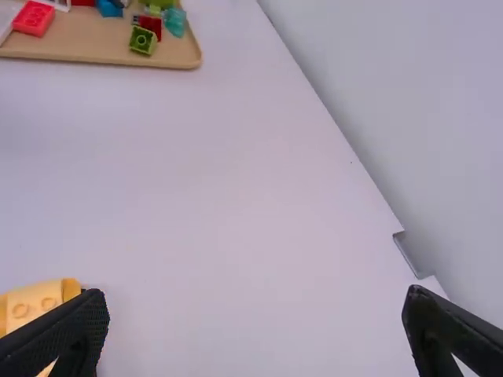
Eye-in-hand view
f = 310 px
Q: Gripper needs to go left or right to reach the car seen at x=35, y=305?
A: left
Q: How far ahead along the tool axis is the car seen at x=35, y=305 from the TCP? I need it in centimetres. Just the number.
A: 8.3
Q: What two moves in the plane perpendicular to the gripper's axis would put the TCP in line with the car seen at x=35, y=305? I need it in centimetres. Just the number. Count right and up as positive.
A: -15.0, -8.8
